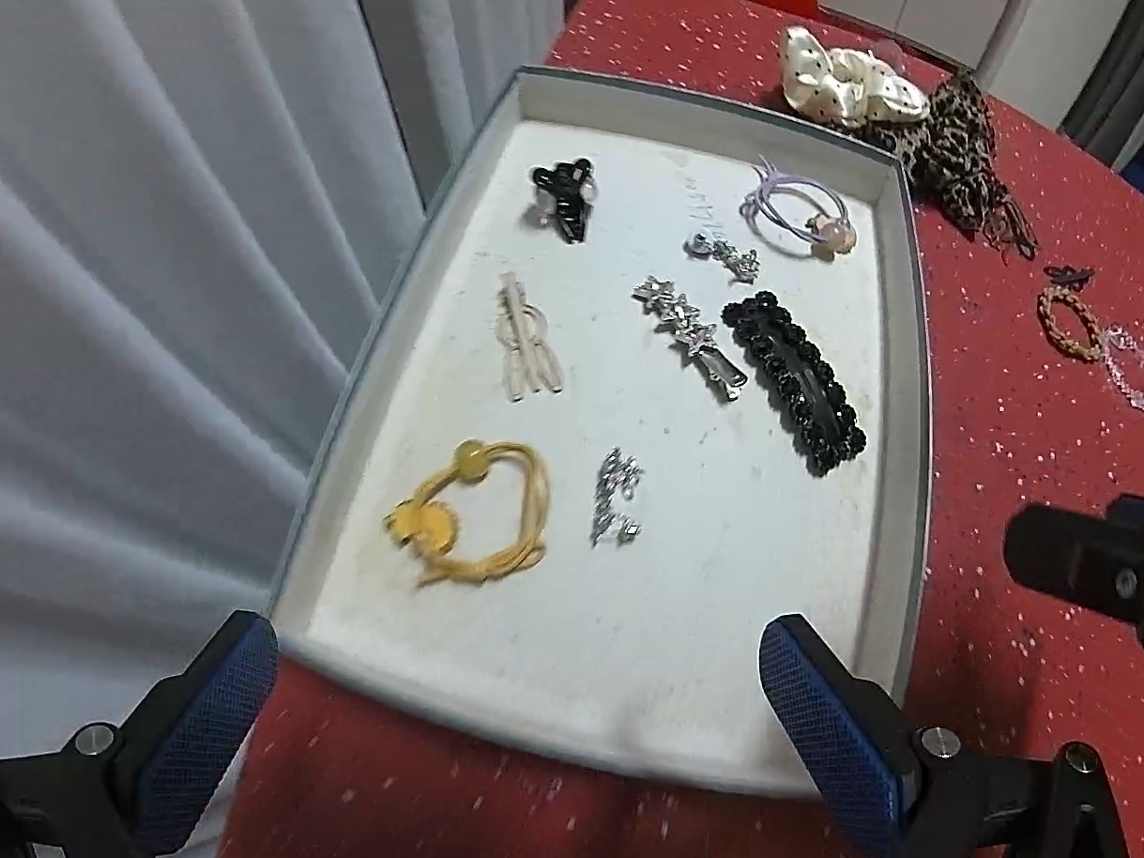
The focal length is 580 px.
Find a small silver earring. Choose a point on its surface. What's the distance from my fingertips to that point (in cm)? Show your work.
Where the fingertips would meet: at (514, 600), depth ~ 13.1 cm
Small silver earring: at (612, 482), depth ~ 21.1 cm
Ahead = object depth - fingertip depth = 21.1 - 13.1 = 8.0 cm
Right of the fingertips ~ 3.6 cm
Down from the fingertips ~ -2.2 cm
Total distance = sqrt(ahead**2 + right**2 + down**2) = sqrt(8.0**2 + 3.6**2 + (-2.2)**2) = 9.0 cm
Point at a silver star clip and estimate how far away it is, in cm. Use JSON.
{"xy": [689, 334], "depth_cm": 22.6}
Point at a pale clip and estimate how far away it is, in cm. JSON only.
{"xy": [525, 352], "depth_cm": 23.2}
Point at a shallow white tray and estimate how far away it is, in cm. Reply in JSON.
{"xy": [907, 334], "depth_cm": 20.6}
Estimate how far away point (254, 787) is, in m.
0.186
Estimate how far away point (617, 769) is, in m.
0.157
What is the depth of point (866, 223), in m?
0.248
